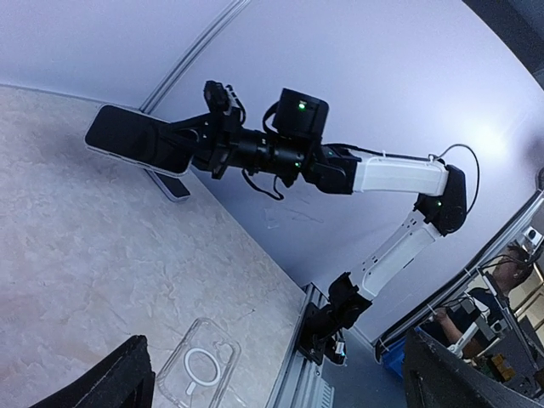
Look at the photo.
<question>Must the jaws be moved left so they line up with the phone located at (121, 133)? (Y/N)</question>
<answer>Y</answer>
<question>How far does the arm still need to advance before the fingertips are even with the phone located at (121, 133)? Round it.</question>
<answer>30 centimetres</answer>
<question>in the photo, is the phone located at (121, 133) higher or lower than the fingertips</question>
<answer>higher</answer>
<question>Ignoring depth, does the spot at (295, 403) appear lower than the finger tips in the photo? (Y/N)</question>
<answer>Y</answer>
